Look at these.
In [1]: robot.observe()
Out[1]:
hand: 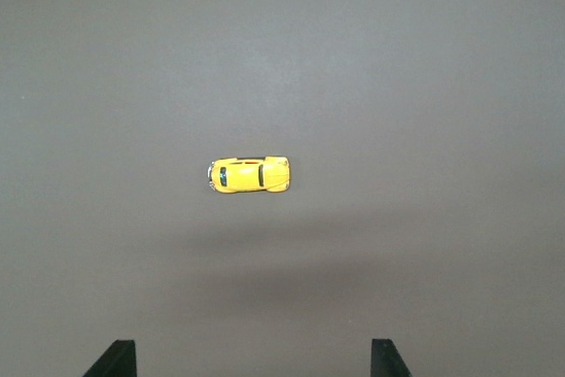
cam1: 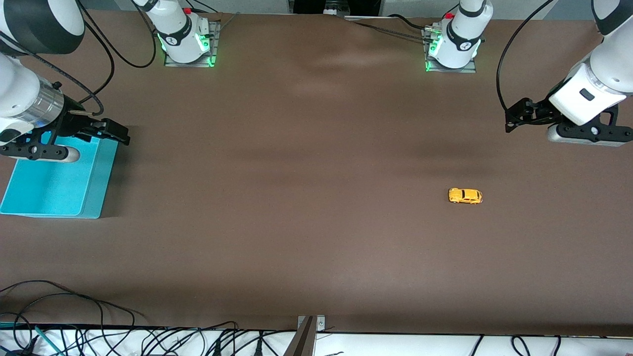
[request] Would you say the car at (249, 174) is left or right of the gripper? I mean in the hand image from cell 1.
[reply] left
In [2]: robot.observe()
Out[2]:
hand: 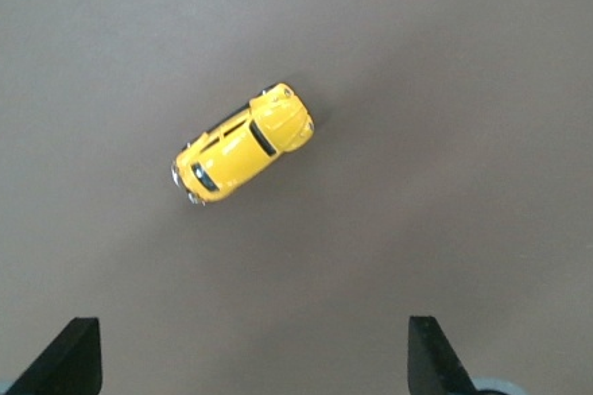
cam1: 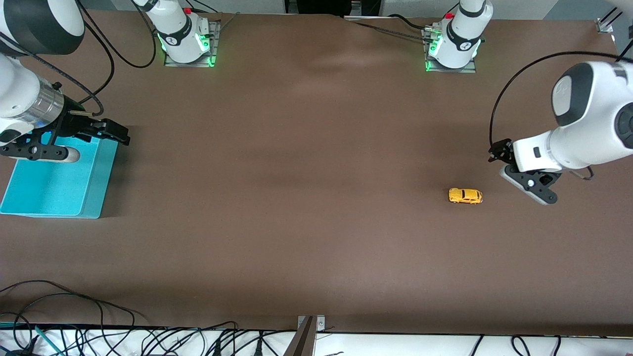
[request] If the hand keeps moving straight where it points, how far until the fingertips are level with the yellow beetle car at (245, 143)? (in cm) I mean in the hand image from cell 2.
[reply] 21.2
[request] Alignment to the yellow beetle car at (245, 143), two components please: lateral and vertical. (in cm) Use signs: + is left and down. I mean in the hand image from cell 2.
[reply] (2.0, -3.3)
